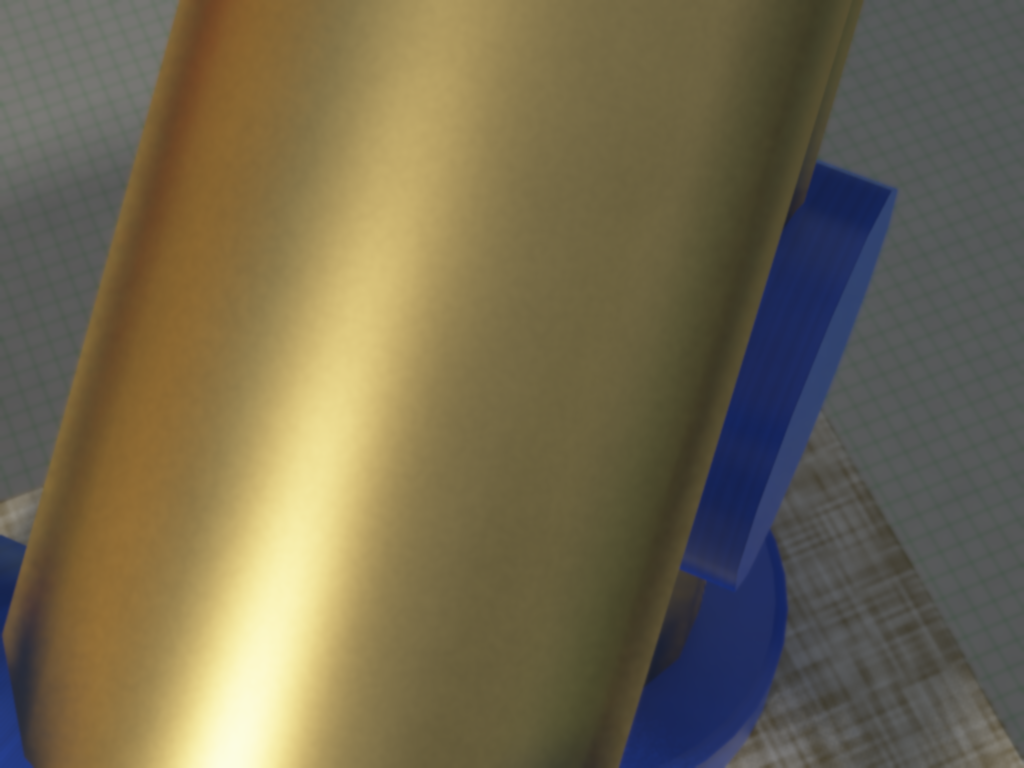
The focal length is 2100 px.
distance from camera to the spot at (773, 539):
60.7 centimeters.
the spot at (502, 765) depth (from camera):
21.4 centimeters.
further back: the spot at (765, 633) or the spot at (944, 418):
The spot at (944, 418).
range to the spot at (711, 738):
57.5 centimeters.
the spot at (587, 289) distance from lens:
20.6 centimeters.
Euclidean distance the spot at (587, 289) to the spot at (773, 539):
41.0 centimeters.
the spot at (267, 92) distance from lens:
20.8 centimeters.
